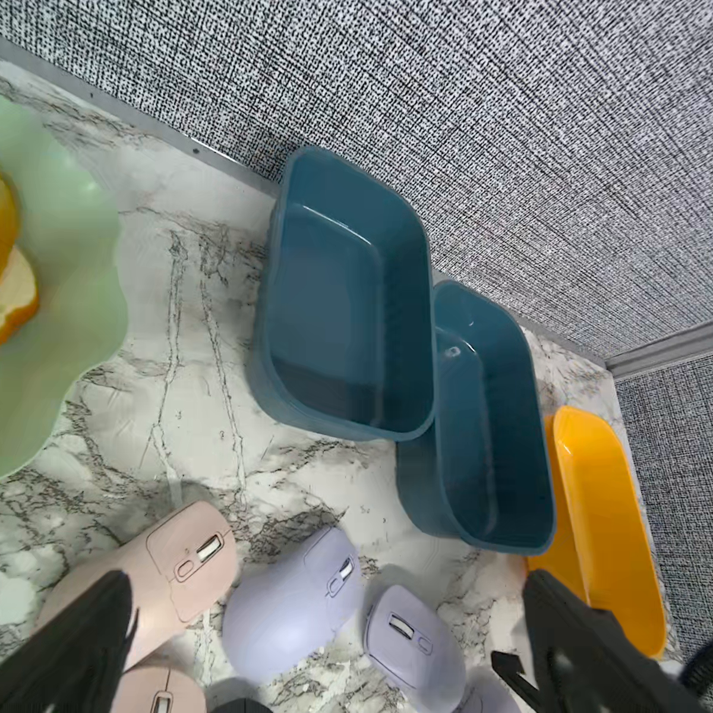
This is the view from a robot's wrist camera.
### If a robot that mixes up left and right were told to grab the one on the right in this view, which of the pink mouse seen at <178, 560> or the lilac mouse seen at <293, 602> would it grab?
The pink mouse

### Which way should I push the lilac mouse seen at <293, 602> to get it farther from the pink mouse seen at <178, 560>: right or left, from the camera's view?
Right

